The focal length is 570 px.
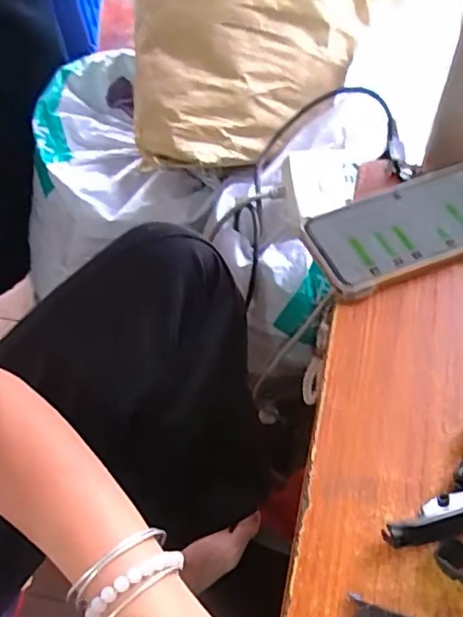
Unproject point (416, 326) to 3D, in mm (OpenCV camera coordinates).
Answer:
(134, 18, 409)

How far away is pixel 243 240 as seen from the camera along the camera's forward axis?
0.644m

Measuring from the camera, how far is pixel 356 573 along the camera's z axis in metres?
0.300

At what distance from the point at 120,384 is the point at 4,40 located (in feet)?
2.229

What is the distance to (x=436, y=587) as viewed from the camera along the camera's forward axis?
296mm

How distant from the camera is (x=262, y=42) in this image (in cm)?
67.0

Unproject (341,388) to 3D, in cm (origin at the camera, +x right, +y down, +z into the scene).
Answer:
(7.5, 5.8, 37.6)

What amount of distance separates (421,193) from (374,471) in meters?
0.244

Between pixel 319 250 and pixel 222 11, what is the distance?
36.0cm

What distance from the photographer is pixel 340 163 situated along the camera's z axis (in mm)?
642

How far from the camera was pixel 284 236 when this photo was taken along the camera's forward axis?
2.067 feet

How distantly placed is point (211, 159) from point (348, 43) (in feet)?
0.629

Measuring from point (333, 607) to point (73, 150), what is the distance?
0.650m

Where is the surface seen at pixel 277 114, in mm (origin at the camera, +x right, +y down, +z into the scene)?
(53, -204, 671)

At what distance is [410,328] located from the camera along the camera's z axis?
0.407 metres

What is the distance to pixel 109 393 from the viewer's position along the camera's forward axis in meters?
0.391

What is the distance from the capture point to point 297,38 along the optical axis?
66.1 centimetres

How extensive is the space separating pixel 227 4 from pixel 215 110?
0.106 meters
